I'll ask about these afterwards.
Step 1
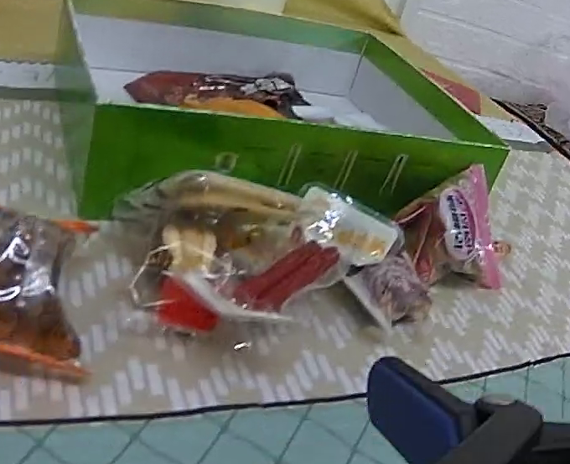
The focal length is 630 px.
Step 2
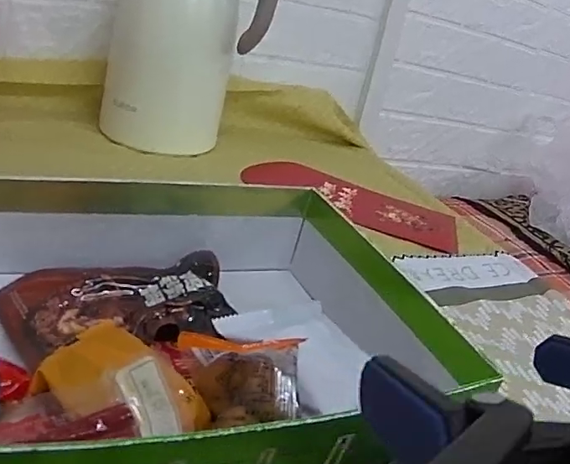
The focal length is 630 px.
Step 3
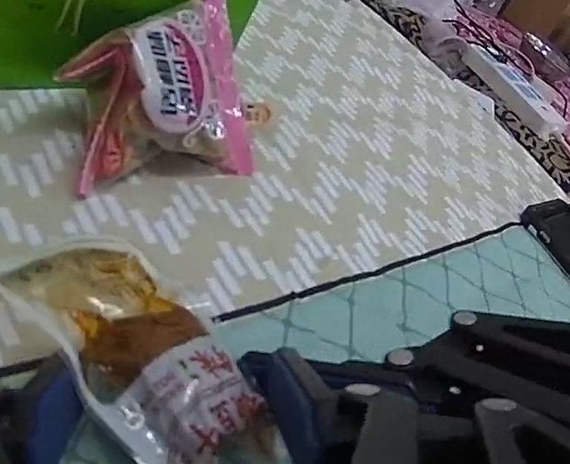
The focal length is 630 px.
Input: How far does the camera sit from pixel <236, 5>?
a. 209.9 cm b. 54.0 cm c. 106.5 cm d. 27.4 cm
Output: d.
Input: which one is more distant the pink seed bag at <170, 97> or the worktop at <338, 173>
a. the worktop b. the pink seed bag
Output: a.
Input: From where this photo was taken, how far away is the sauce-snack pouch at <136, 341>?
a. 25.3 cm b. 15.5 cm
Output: b.
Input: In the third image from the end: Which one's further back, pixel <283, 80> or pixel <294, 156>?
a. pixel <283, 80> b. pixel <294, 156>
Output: a.
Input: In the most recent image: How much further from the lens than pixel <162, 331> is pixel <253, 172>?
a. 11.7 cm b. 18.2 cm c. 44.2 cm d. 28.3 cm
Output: a.
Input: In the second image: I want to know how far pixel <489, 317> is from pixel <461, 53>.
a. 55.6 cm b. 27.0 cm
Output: a.
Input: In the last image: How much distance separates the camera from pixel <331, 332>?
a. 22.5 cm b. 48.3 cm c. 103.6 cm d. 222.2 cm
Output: a.
